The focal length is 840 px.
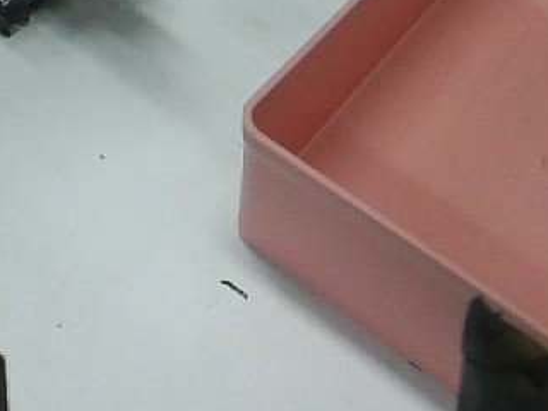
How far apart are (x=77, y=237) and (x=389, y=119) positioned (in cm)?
19.0

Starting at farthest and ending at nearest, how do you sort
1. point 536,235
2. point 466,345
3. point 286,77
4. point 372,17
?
point 536,235, point 372,17, point 286,77, point 466,345

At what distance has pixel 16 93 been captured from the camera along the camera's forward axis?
459 millimetres

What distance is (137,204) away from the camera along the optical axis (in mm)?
439

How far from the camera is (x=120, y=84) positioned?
1.560 feet

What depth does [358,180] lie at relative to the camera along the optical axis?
1.525 ft

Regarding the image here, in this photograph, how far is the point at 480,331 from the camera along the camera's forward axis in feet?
0.363

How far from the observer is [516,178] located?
485 millimetres

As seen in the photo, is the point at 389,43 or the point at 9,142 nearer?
the point at 9,142

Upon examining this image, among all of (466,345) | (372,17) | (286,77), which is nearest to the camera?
(466,345)

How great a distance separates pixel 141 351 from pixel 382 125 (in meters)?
0.190

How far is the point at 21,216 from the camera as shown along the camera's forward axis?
423 mm

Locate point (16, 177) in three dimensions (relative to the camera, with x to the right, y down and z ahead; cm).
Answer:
(-13.5, -1.5, 43.3)

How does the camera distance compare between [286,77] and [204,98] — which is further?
[204,98]

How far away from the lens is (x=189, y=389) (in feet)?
1.297

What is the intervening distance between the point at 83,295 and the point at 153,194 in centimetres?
6.8

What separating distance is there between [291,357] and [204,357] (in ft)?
0.139

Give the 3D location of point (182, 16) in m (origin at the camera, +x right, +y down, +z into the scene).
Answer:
(-0.056, -0.116, 0.509)

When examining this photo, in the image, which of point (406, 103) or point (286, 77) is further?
point (406, 103)

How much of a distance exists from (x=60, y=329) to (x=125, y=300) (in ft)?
0.111

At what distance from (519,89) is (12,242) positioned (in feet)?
1.014

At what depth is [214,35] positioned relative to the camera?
1.659ft

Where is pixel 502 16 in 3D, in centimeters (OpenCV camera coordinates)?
(14.5, -12.1, 54.6)
